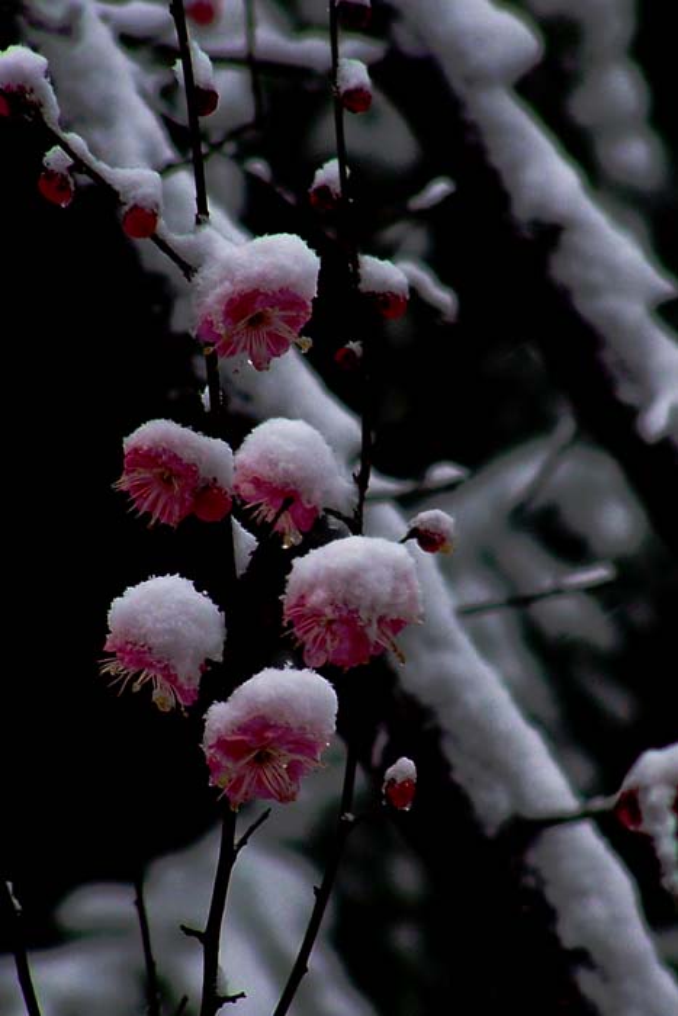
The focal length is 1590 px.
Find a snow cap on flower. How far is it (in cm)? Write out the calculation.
Location: (269, 735)
Edge pixels: (221, 787), (321, 678)
Span in the image = sqrt((321 - 221)**2 + (787 - 678)**2) = 148 px
Real span ~ 2.7 cm
Depth = focal length * real span / span in the image = 1590 * 2.7 / 148 = 29.0 cm
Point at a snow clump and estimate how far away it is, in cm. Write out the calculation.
Location: (164, 639)
Edge pixels: (158, 707), (169, 575)
Span in the image = sqrt((169 - 158)**2 + (707 - 575)**2) = 132 px
Real span ~ 2.5 cm
Depth = focal length * real span / span in the image = 1590 * 2.5 / 132 = 30.1 cm
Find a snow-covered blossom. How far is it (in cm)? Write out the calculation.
Location: (350, 600)
Edge pixels: (296, 639), (410, 558)
Span in the image = sqrt((410 - 296)**2 + (639 - 558)**2) = 140 px
Real span ~ 2.6 cm
Depth = focal length * real span / span in the image = 1590 * 2.6 / 140 = 29.5 cm
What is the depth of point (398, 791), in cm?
32.9
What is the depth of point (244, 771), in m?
0.30
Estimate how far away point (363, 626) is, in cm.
29.4
